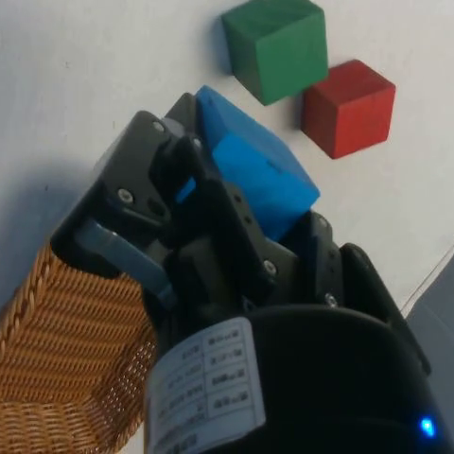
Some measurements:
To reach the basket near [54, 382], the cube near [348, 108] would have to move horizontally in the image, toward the left.
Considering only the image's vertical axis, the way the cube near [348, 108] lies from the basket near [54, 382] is up.
